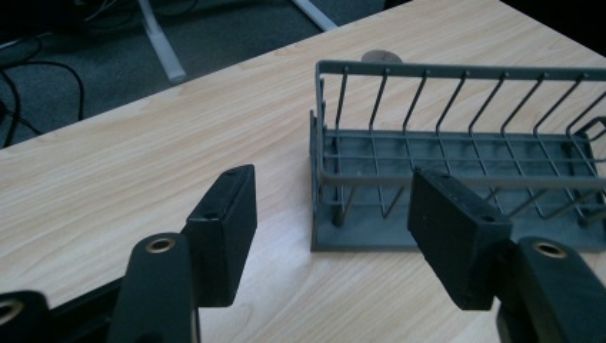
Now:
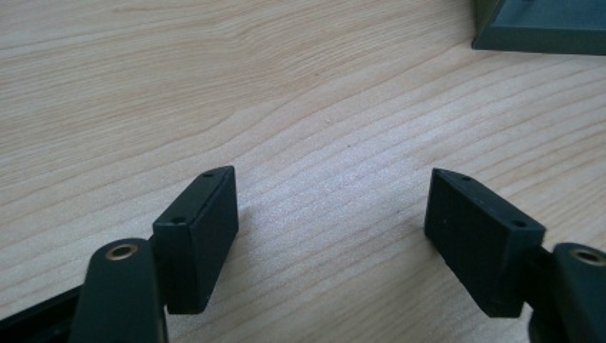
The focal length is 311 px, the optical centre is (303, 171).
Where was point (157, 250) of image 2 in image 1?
on the gripper
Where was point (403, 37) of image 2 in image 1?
out of view
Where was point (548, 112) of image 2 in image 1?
out of view
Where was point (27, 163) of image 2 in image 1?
out of view
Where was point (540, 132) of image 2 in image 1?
out of view
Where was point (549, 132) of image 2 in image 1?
out of view
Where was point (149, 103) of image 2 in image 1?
out of view
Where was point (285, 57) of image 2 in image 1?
out of view
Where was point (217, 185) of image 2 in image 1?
on the gripper
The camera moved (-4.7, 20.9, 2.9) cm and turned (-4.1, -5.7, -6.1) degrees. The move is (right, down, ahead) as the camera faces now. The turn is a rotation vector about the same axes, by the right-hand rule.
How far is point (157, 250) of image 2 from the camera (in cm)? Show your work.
Same point in image 1: it moves with the camera, so can't triangulate
Estimated depth ≈ 6.3 cm
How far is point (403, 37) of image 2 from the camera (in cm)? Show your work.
Same point in image 1: out of view, so can't triangulate
Estimated depth ≈ 16.1 cm
